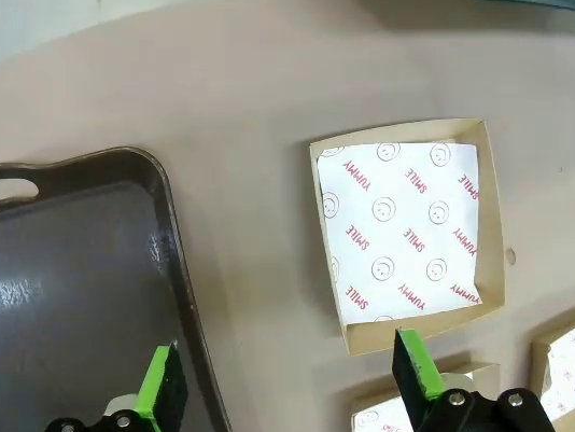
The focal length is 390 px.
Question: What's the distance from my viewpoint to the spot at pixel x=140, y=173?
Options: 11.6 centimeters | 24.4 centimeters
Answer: 24.4 centimeters

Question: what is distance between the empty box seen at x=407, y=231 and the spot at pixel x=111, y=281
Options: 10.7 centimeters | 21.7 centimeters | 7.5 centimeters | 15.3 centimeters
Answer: 21.7 centimeters

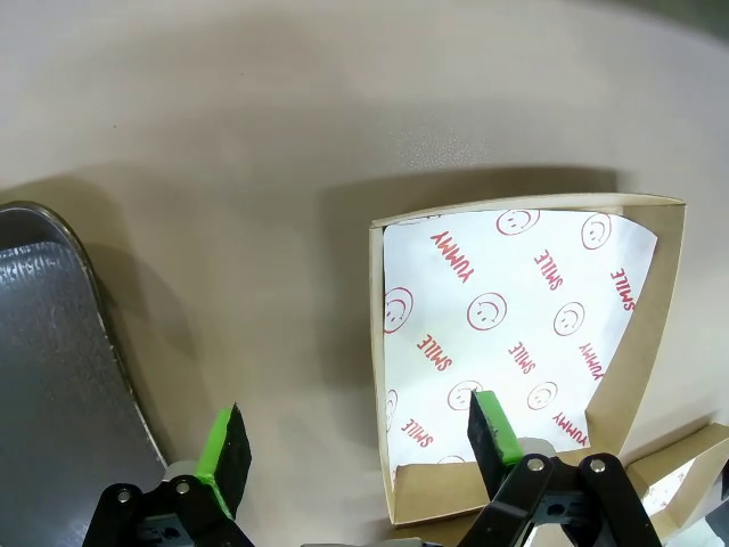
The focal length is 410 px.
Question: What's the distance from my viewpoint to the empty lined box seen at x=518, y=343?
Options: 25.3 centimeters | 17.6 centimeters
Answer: 17.6 centimeters

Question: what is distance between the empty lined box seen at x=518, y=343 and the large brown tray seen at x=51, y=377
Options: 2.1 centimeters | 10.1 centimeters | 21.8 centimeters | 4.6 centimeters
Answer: 21.8 centimeters

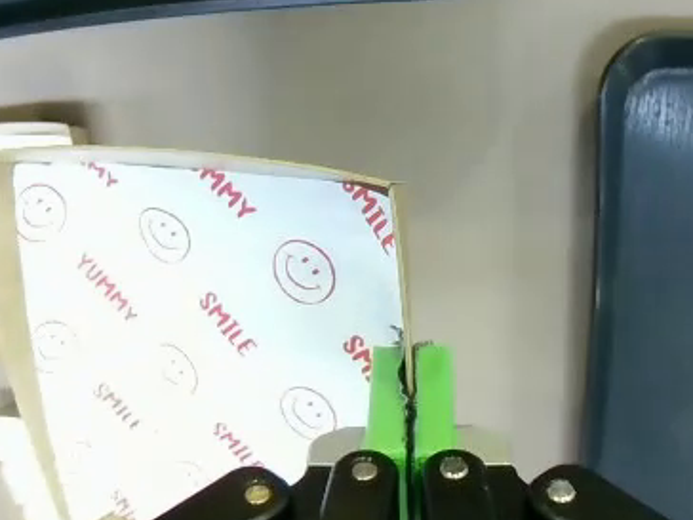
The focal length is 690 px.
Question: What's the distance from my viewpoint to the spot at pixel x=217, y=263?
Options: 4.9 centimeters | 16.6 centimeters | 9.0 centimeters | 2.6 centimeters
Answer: 16.6 centimeters

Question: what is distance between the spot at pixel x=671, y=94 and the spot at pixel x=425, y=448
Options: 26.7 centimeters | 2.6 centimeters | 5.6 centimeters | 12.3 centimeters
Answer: 26.7 centimeters

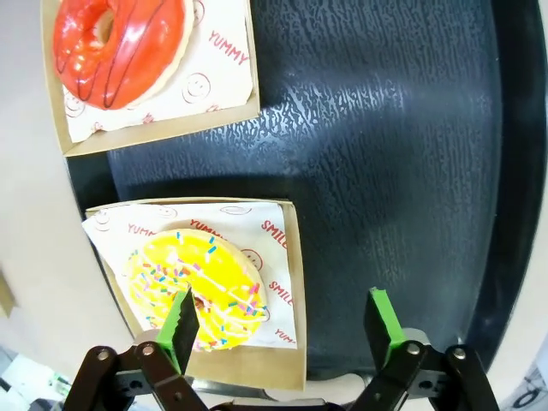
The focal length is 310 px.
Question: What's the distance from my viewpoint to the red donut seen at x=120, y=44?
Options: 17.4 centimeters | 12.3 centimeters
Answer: 12.3 centimeters

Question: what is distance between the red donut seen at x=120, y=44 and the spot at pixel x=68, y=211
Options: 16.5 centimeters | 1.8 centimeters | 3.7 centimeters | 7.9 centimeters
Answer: 16.5 centimeters

